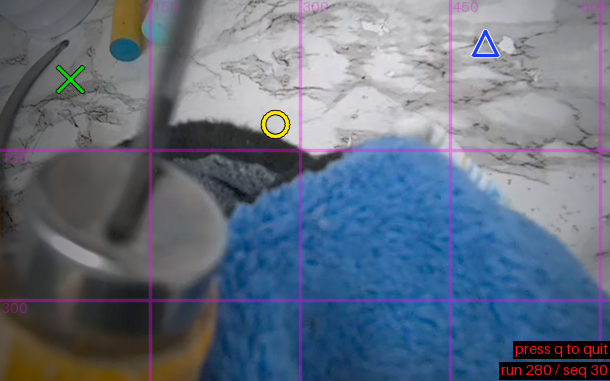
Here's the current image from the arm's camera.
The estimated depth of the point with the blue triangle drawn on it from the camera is 34.6 cm.
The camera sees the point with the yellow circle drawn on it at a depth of 35.7 cm.
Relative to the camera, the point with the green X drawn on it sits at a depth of 44.3 cm.
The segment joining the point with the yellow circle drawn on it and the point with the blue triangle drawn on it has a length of 13.4 cm.
